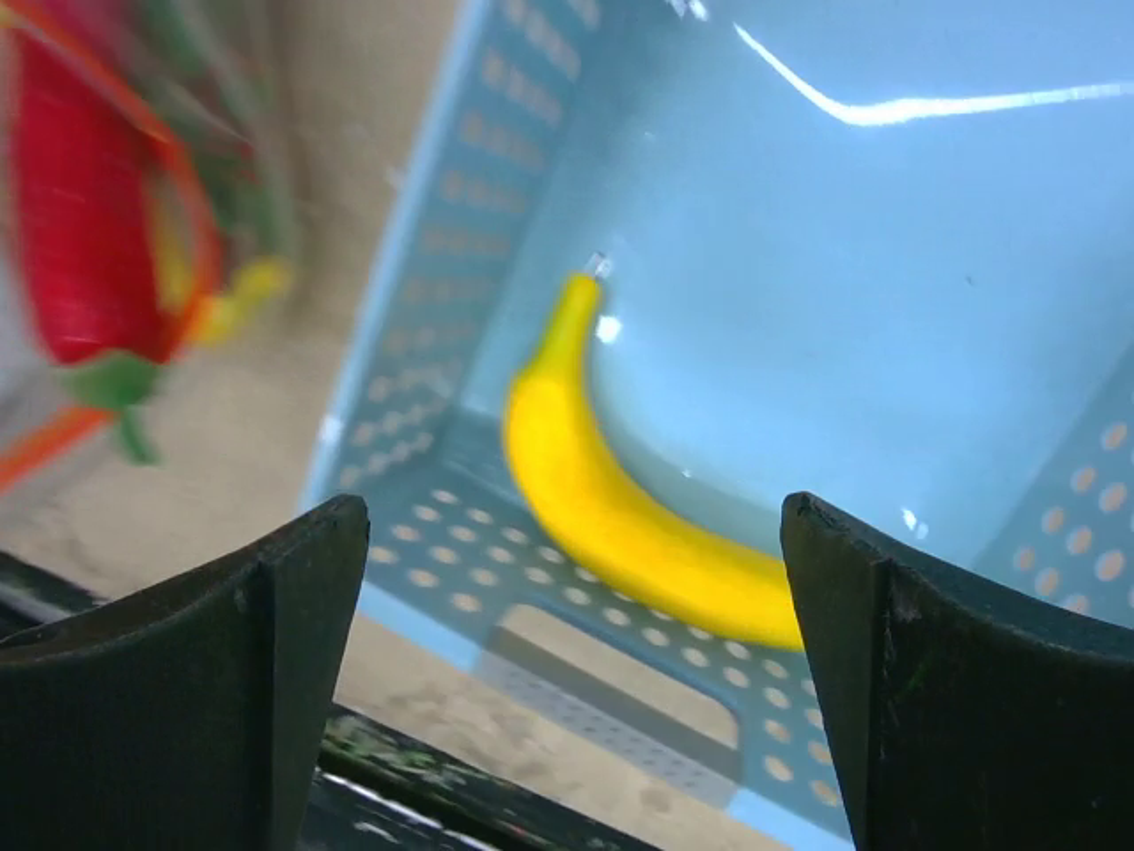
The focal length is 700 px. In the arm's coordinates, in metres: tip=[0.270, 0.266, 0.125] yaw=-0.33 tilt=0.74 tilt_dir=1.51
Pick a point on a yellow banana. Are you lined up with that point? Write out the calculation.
Yellow banana: at (699, 577)
Going straight down, the gripper lands at: (646, 424)
Gap right in the picture ≈ 0.023 m
Gap up in the picture ≈ -0.044 m
Picture right, in the arm's axes = (cos(yaw), sin(yaw)) = (cos(-0.33), sin(-0.33)) = (0.946, -0.324)
Picture up, in the arm's axes = (-sin(yaw), cos(yaw)) = (0.324, 0.946)
Move = gap right × picture right + gap up × picture up = 0.023 × (0.946, -0.324) + (-0.044) × (0.324, 0.946) = (0.008, -0.049) m
New position = tip + move = (0.270, 0.266) + (0.008, -0.049) = (0.278, 0.217) m
Distance to move = √(0.008² + (-0.049)²) = 0.050 m
Lined up (within 0.02 m)? 0.050 ≥ 0.02, so no
